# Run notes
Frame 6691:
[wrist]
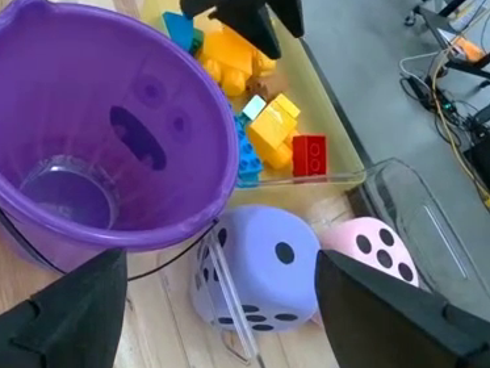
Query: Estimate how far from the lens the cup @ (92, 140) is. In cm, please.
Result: About 34.1 centimeters.
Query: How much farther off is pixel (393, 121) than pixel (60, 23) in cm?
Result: About 233.2 centimeters.
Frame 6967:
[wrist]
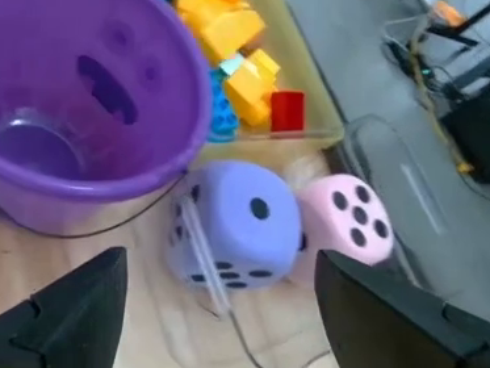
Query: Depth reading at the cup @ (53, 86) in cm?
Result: About 31.3 centimeters.
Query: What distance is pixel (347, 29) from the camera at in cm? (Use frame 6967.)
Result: About 272.7 centimeters.
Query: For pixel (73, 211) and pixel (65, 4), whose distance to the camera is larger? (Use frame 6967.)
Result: Pixel (65, 4).
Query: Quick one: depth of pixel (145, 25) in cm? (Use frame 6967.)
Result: About 27.8 centimeters.
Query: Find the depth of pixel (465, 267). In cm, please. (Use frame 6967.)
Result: About 224.5 centimeters.
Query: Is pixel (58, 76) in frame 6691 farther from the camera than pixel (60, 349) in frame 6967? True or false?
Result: True.
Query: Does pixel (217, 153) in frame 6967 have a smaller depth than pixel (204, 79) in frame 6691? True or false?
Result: False.
